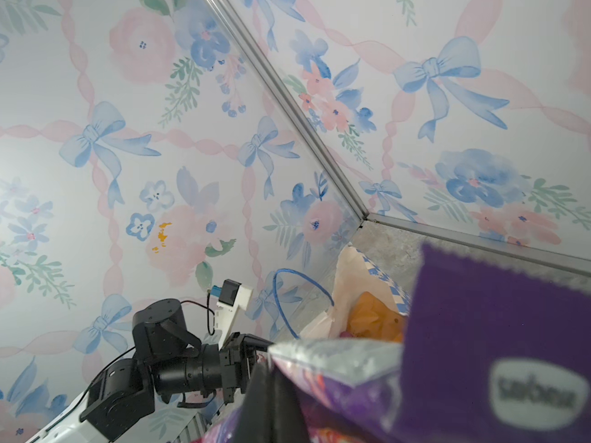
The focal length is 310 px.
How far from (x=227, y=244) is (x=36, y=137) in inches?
18.12

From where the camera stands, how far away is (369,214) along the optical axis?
990 mm

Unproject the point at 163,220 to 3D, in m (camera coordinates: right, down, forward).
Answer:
(-0.317, -0.003, 0.699)

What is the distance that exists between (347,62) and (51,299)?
2.502 feet

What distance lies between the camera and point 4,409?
613 millimetres

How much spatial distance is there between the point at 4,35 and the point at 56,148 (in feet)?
0.66

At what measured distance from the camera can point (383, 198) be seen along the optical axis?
34.95 inches

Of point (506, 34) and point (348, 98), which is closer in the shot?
point (506, 34)

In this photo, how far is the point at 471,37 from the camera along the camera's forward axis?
0.43 meters

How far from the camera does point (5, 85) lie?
507 mm

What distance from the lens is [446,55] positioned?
0.47m

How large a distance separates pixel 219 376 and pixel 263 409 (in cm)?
40.5

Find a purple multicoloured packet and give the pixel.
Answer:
(516, 348)

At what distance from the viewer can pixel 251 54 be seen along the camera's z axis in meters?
0.75

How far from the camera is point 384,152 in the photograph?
73.0cm

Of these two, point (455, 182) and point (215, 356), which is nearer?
point (215, 356)

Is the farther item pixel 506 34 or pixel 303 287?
pixel 303 287

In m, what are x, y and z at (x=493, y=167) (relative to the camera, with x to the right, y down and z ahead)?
(0.340, -0.089, 0.559)
